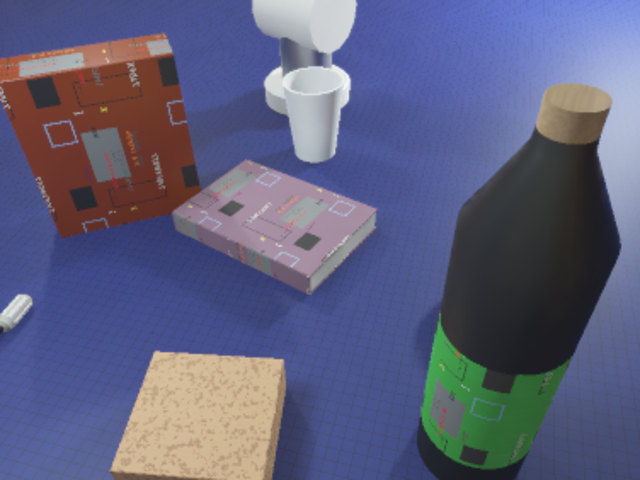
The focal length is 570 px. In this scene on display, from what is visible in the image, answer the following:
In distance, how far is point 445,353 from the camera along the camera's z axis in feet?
1.221

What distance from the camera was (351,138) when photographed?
2.841 ft

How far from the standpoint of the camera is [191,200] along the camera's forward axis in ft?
2.321

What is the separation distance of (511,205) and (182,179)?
0.495 metres

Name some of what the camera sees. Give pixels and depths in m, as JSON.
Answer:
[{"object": "cup", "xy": [314, 111], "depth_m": 0.758}, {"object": "bottle", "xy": [518, 295], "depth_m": 0.302}, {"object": "book", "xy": [276, 223], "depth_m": 0.667}]

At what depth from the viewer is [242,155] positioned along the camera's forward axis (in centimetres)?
83.7

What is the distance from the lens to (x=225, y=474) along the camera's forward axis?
0.413m

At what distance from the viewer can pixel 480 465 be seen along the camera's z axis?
412mm

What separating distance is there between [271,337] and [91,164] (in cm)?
29.5

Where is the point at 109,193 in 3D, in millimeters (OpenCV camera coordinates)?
(-253, -55, 685)

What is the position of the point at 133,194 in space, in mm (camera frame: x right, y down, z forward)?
(-228, -54, 697)

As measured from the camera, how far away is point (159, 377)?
19.02 inches

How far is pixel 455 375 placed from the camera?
369mm
